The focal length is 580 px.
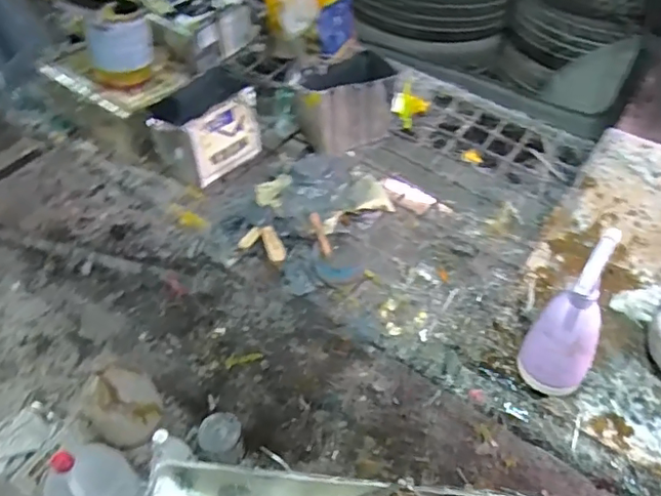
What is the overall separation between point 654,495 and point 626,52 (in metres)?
1.322

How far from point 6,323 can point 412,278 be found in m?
1.376

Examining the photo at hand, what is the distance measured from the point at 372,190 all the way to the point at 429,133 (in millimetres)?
207

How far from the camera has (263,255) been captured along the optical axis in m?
0.902

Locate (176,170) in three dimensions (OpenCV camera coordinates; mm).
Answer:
(-264, -133, 1020)

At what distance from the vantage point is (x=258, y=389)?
61.26 inches

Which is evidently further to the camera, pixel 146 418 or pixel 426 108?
pixel 146 418

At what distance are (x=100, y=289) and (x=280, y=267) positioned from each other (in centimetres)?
110.2

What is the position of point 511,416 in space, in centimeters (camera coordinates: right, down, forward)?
(23.5, 21.9, 74.5)

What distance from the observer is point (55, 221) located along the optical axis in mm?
1951

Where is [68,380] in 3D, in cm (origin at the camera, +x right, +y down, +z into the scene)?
(-71.3, 36.1, 162.5)

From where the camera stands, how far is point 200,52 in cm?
120.4

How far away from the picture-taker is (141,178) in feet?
3.397

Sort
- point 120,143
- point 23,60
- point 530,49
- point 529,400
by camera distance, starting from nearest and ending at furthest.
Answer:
point 529,400
point 120,143
point 23,60
point 530,49

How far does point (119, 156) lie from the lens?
1.068m

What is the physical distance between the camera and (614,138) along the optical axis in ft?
3.483

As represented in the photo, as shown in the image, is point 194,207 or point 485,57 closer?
point 194,207

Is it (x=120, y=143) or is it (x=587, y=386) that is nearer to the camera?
(x=587, y=386)

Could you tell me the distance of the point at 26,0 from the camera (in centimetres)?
135.7

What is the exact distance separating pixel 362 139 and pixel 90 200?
4.309 ft

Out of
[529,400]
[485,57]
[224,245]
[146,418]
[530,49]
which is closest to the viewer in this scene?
[529,400]

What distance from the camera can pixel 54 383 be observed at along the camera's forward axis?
161.6 cm

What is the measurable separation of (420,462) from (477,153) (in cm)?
78.3
